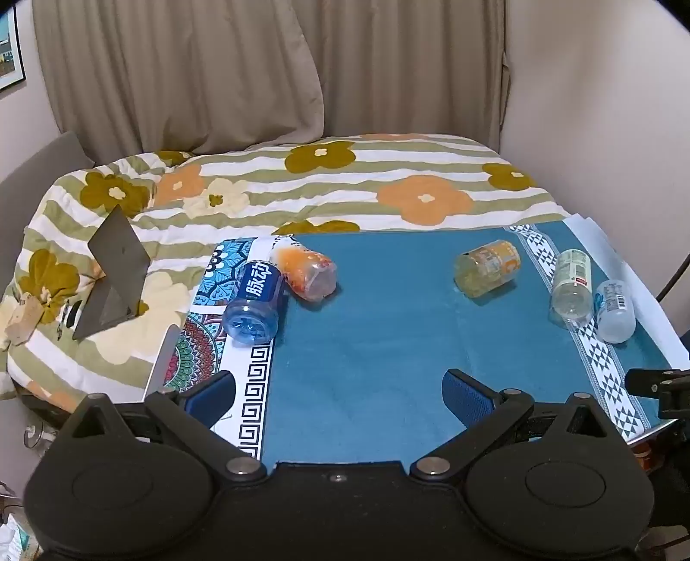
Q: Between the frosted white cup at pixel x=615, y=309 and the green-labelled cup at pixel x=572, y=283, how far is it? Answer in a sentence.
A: I'd say 0.076 m.
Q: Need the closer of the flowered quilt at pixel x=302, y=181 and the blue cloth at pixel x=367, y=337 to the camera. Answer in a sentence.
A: It looks like the blue cloth is nearer.
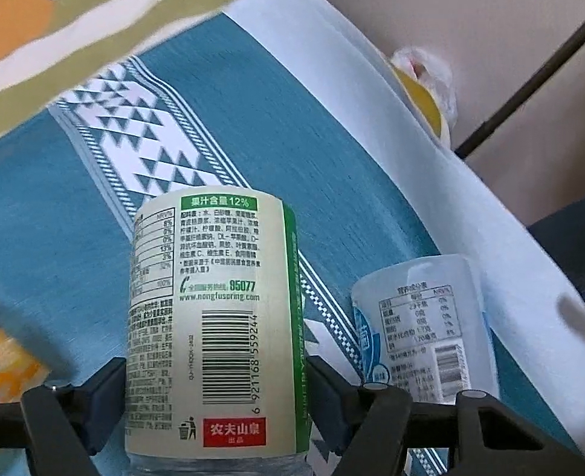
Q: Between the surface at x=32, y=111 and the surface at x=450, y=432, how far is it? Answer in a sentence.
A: I'd say 0.509 m.
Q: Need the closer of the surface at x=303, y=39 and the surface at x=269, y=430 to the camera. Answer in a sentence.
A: It looks like the surface at x=269, y=430 is nearer.
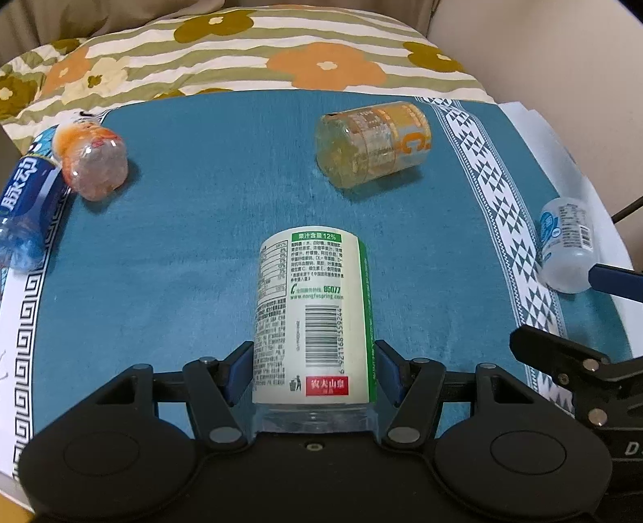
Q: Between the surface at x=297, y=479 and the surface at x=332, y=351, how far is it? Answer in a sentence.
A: I'd say 0.076 m.
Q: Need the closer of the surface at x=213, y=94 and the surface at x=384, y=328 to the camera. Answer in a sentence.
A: It looks like the surface at x=384, y=328 is nearer.
